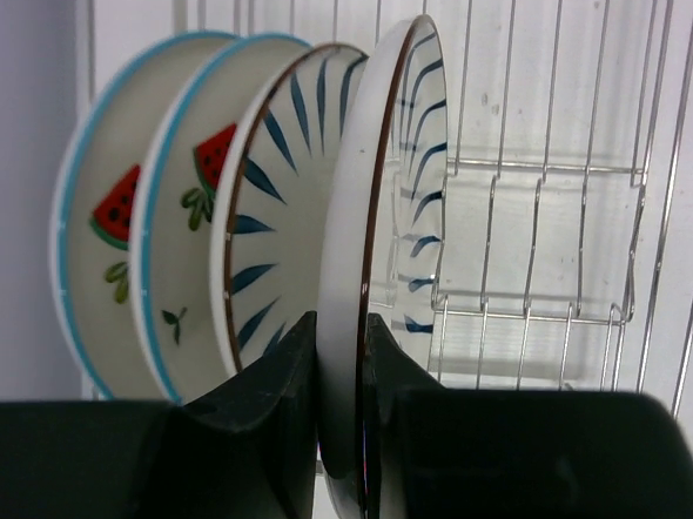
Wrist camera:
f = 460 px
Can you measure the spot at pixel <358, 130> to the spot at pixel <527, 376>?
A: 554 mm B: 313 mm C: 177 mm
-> B
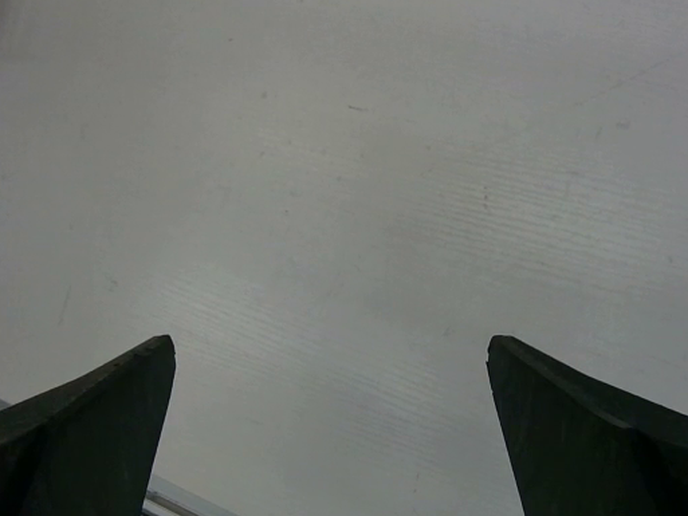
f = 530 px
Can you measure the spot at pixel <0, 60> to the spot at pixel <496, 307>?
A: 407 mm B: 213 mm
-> A
